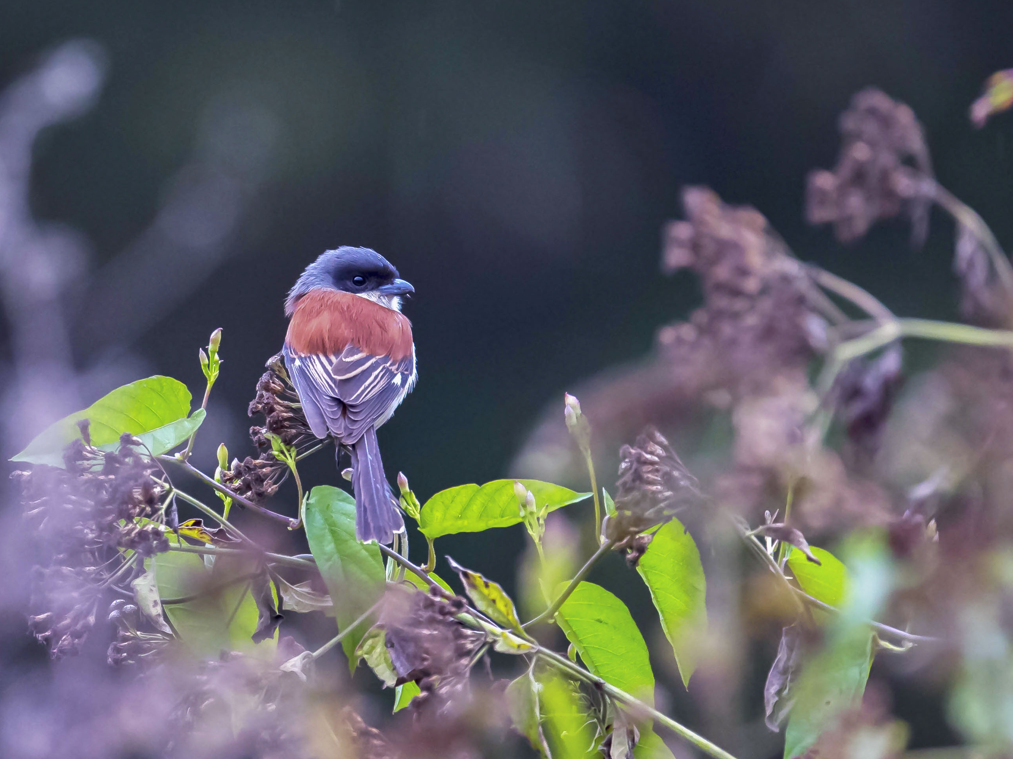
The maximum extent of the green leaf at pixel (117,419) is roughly 12.2 cm.
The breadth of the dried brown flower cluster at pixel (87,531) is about 8.1 cm.
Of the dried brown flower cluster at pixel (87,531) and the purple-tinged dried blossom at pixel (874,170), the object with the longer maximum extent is the dried brown flower cluster.
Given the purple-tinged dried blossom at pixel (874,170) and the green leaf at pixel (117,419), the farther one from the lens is the green leaf.
